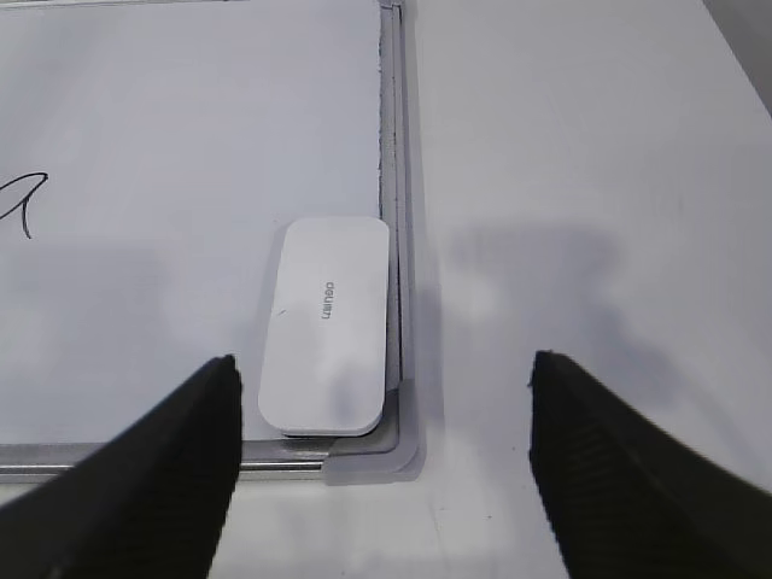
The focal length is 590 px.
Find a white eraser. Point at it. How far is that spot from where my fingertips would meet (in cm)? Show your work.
Where the fingertips would meet: at (383, 391), depth ≈ 12.1 cm
White eraser: at (322, 382), depth ≈ 28.7 cm
Ahead = object depth - fingertip depth = 28.7 - 12.1 = 16.6 cm
Right of the fingertips ≈ -3.1 cm
Down from the fingertips ≈ 3.1 cm
Total distance = √(ahead² + right² + down²) = √(16.6² + (-3.1)² + 3.1²) = 17.2 cm
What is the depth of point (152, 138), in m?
0.438
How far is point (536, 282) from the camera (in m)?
0.359
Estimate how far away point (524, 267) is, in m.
0.367
